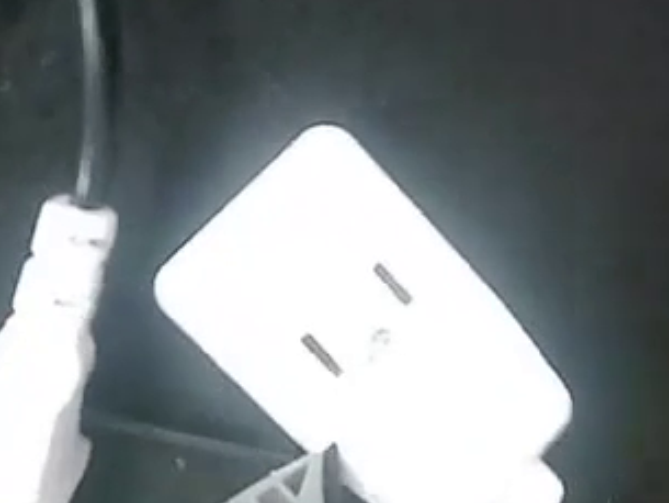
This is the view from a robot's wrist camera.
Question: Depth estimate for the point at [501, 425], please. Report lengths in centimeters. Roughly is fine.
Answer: about 12 cm

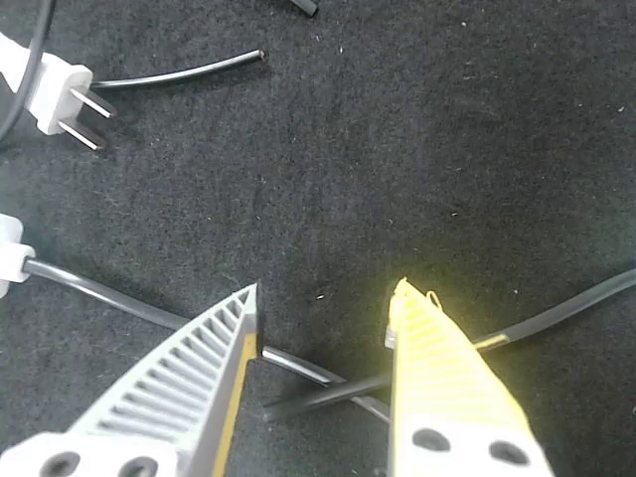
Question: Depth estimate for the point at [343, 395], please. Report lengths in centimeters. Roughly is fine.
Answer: about 14 cm

